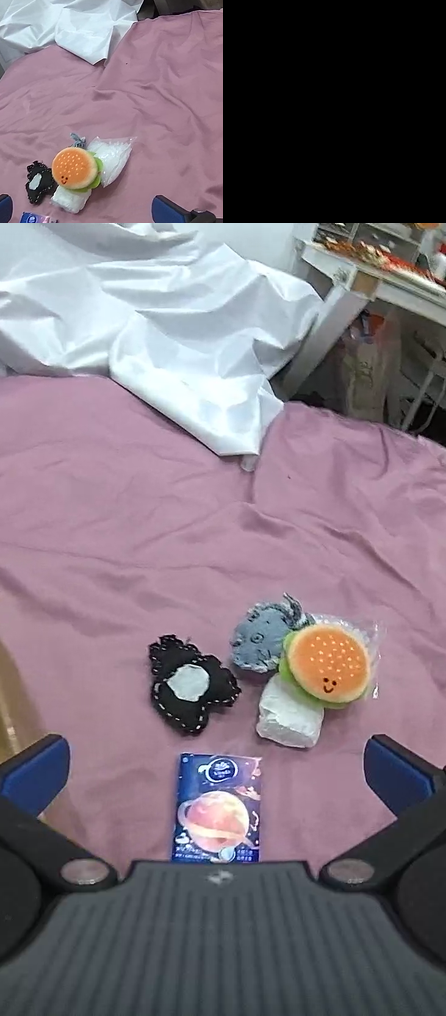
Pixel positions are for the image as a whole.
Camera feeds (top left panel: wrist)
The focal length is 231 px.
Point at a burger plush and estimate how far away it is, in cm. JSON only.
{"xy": [75, 168], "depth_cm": 26.1}
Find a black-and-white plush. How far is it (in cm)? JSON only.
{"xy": [38, 181], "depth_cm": 33.2}
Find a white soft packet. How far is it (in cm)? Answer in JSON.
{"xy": [70, 199], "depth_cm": 27.5}
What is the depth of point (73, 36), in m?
0.596
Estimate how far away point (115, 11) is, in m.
0.620
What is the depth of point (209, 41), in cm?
37.4
